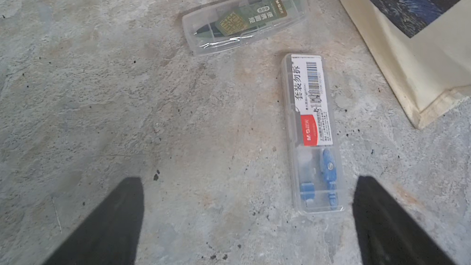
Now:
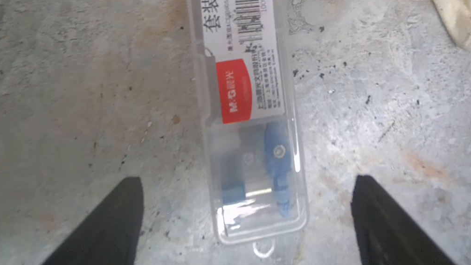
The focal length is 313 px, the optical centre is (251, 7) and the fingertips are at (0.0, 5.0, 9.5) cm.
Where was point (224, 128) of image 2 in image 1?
[304, 148]
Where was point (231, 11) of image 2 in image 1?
[307, 91]
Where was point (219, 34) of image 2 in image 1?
[302, 101]
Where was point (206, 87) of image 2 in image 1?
[295, 126]
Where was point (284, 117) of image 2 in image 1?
[332, 147]
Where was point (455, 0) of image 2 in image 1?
[410, 103]
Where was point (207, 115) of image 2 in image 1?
[295, 141]
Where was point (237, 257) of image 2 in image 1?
[306, 238]
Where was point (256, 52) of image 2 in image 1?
[318, 112]
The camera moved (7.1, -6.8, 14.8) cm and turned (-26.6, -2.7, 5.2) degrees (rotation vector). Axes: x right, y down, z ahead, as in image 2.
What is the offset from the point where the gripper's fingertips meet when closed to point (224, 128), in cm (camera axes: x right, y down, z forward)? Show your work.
Match in image 1: (304, 148)
Lens distortion: small
With the camera's turn undone = (304, 148) rotated by (26.6, 2.7, -5.2) degrees = (320, -11)
Shift in y = -11 - 128 = -139 px
Pixels from centre = -11 - 7 = -18 px
Depth = (focal length * move down - pixels from centre * move ahead) / shift = (313 * (-6.8) - (-18) * 14.8) / (-139) = (-2128.4 - (-266.4)) / (-139) = -1862 / (-139) = 13.4 cm
Right of the camera ~ -1.1 cm
Down from the camera ~ 4.8 cm
From the fingertips = (right, down, depth) - fingertips = (-1.1, 4.8, 13.4) - (0.0, 5.0, 9.5) = (-1.1, -0.2, 3.9) cm
Is that point where the fingertips would close? no
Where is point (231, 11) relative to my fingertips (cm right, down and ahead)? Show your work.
Match in image 1: (307, 91)
Lens distortion: small
With the camera's turn undone = (307, 91) rotated by (26.6, 2.7, -5.2) degrees = (323, -63)
Shift in x = 323 - 231 = 92 px
Pixels from centre = 323 - 251 = 72 px
Depth = (focal length * move right - pixels from centre * move ahead) / shift = (313 * 7.1 - 72 * 14.8) / 92 = (2222.3 - 1065.6) / 92 = 1156.7 / 92 = 12.6 cm
Right of the camera = (x - centre x) * depth / focal length = (231 - 251) * 12.6 / 313 = -0.8 cm
Down from the camera = (y - centre y) * depth / focal length = (11 - 7) * 12.6 / 313 = 0.2 cm
From the fingertips = (right, down, depth) - fingertips = (-0.8, 0.2, 12.6) - (0.0, 5.0, 9.5) = (-0.8, -4.8, 3.1) cm
Is that point where the fingertips would close? no
